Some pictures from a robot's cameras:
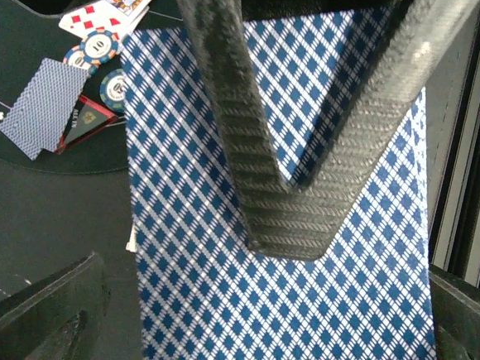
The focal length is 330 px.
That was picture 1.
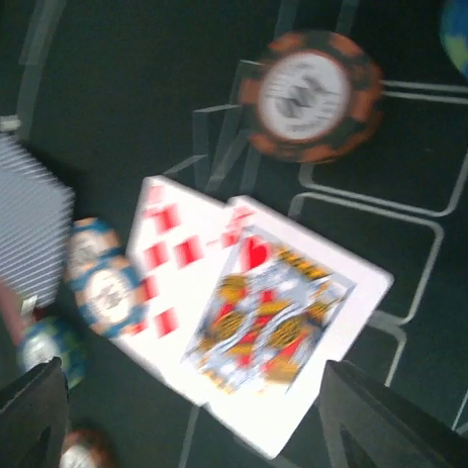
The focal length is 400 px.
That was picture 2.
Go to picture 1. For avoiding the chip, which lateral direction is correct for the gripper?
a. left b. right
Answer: b. right
